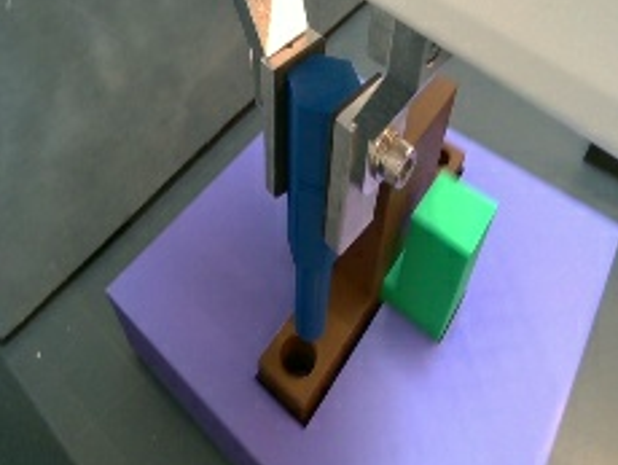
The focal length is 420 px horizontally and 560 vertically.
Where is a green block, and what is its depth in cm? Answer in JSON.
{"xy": [428, 283], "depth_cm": 21.1}
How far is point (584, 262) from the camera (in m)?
0.253
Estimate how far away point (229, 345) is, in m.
0.230
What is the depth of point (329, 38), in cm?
47.5
